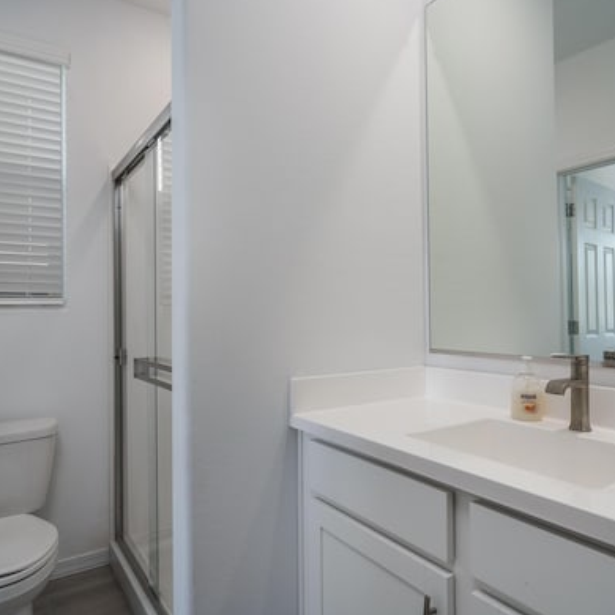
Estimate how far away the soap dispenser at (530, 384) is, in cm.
114.4
